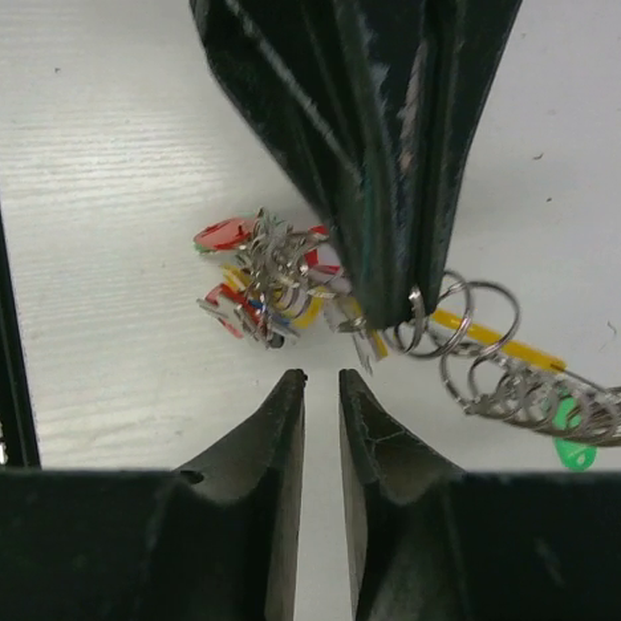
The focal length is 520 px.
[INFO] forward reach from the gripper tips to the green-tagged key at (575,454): 4.1cm.
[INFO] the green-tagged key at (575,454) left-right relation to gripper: Right.
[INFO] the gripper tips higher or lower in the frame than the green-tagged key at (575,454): Higher.
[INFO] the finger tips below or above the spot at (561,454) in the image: Above.
